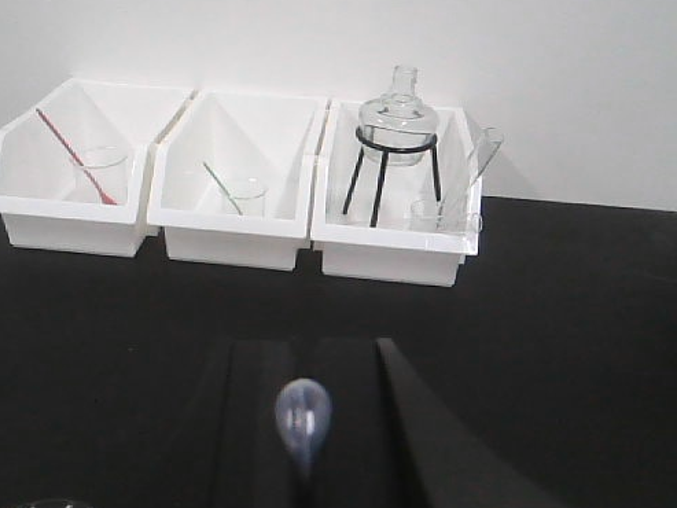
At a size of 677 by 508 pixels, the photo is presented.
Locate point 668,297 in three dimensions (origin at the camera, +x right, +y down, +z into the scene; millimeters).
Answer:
(316, 41, 678)

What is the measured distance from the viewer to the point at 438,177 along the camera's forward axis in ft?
2.24

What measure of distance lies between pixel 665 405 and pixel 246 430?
1.762 feet

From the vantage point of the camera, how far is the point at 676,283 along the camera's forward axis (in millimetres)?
701

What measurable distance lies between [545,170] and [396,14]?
26.0 cm

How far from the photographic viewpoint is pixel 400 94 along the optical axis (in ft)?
2.09

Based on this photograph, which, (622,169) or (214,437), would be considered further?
(622,169)

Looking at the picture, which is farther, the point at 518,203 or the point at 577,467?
the point at 518,203

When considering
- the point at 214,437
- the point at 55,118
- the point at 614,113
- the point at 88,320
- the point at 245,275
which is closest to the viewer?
the point at 214,437

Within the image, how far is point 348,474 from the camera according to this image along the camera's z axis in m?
0.09

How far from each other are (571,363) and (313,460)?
1.761 feet

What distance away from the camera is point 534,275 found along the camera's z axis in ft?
2.28

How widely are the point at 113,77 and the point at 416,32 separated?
356mm

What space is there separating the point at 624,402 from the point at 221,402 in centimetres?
51.8

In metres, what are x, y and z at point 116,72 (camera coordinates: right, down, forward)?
(-0.261, -0.214, 0.774)

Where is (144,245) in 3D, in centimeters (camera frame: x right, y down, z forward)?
(-19.7, -0.9, 68.3)

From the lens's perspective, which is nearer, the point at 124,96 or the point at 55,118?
the point at 55,118

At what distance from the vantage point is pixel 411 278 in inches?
25.76

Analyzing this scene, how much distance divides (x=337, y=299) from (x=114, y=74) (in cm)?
39.3

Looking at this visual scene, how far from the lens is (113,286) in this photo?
2.033 ft

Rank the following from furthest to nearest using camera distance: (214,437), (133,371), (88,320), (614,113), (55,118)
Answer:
(614,113)
(55,118)
(88,320)
(133,371)
(214,437)

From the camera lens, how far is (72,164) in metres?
0.73

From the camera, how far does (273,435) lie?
9.0 cm
